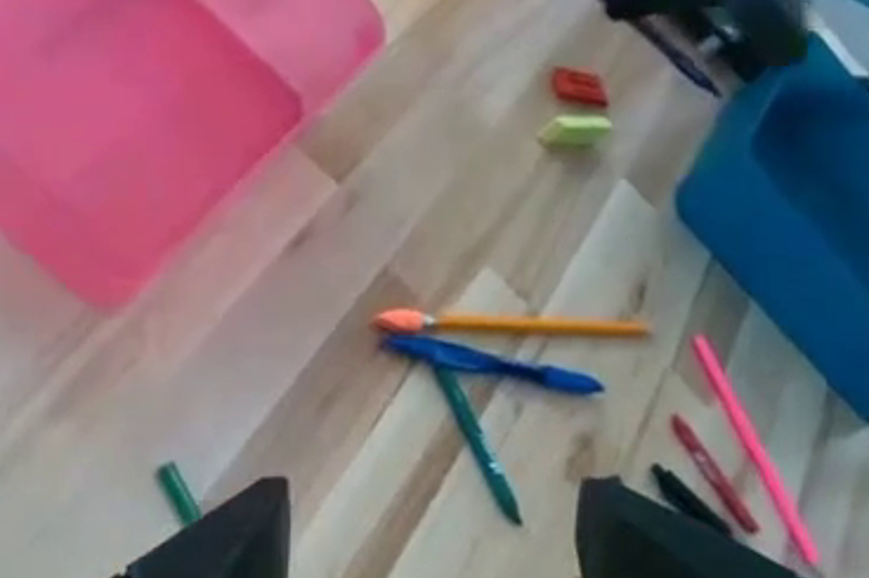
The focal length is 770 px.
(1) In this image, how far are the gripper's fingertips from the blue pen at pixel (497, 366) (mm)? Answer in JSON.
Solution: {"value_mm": 305}
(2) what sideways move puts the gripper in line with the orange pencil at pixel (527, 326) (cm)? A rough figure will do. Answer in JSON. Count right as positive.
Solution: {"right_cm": 7}
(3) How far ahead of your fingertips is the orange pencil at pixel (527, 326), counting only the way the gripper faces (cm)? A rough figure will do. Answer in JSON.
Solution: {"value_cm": 32}
